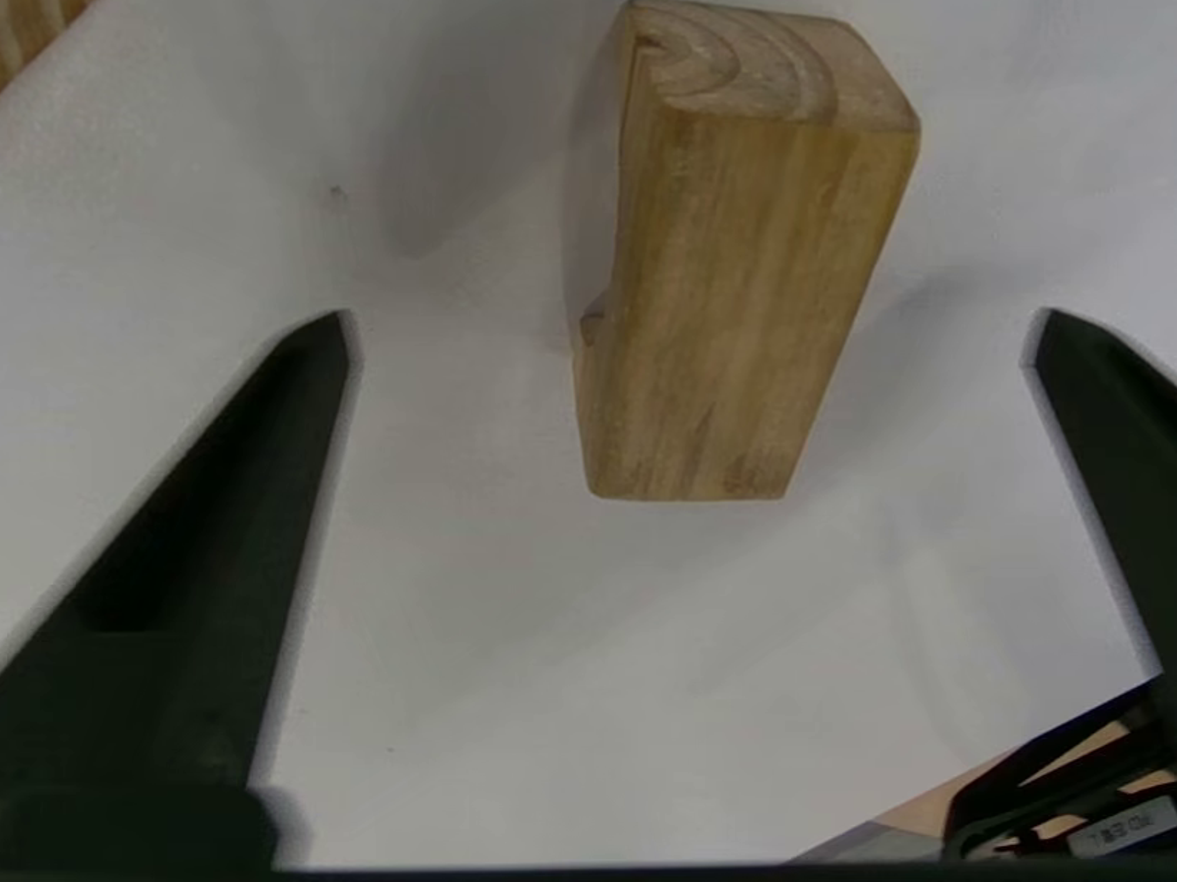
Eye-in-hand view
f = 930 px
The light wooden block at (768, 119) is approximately 3cm in width.
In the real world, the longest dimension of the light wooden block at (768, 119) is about 6cm.
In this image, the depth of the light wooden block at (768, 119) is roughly 9cm.
